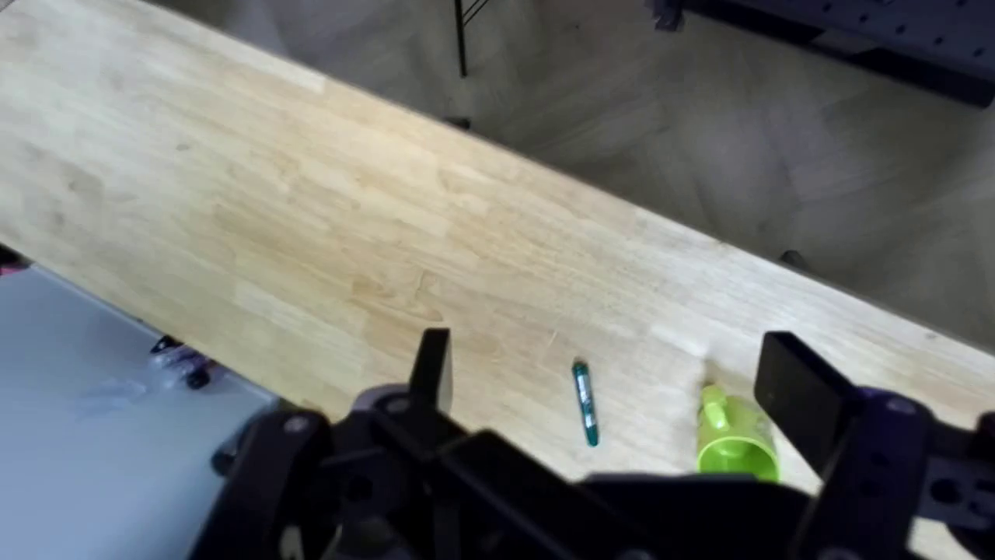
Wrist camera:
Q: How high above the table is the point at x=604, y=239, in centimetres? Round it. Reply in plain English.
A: It's 0 centimeters up.
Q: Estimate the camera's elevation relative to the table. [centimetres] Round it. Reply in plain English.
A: The camera is at 67 centimeters.
